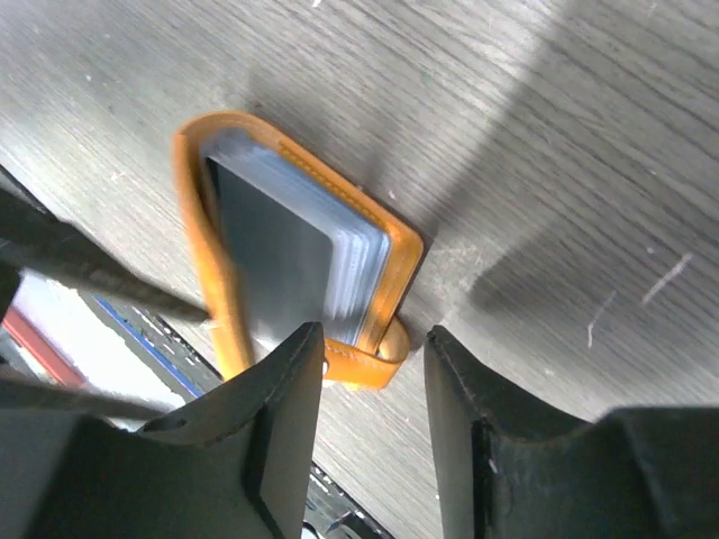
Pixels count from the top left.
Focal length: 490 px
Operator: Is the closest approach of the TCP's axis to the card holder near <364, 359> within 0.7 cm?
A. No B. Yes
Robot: A
